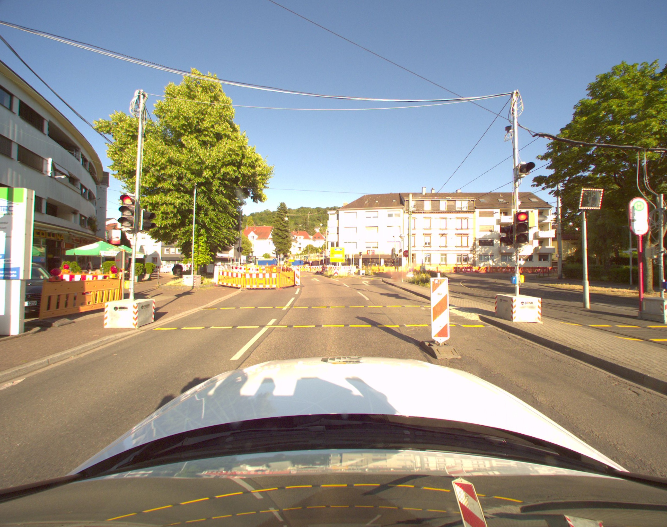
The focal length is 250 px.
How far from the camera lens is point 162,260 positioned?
200 ft

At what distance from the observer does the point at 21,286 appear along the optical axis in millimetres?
5276

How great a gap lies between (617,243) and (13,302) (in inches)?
1459

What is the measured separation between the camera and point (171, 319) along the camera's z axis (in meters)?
7.31

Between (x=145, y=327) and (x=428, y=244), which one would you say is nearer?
(x=145, y=327)

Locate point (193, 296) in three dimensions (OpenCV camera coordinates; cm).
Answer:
(-680, 159, 1176)

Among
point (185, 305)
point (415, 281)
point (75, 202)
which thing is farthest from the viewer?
point (75, 202)

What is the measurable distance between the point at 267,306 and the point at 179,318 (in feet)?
8.85

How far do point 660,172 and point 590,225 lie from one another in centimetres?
1536

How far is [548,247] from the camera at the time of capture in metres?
45.1

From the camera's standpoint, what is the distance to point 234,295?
42.4ft

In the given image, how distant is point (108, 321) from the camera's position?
6.55 meters

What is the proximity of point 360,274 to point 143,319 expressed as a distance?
89.6ft

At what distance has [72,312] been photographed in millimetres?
6931

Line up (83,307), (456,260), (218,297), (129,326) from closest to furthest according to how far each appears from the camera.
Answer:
1. (129,326)
2. (83,307)
3. (218,297)
4. (456,260)

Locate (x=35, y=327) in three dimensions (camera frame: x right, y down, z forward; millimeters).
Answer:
(-6776, 1443, 5590)

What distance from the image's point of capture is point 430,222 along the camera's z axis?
47.5 metres

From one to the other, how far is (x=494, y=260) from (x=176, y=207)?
5028cm

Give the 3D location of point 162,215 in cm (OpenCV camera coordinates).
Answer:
(-999, -262, 1420)

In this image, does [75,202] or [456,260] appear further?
[456,260]

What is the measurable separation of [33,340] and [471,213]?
53190 mm

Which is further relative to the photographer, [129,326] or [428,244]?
[428,244]

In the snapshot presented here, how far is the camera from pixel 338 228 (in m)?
50.9
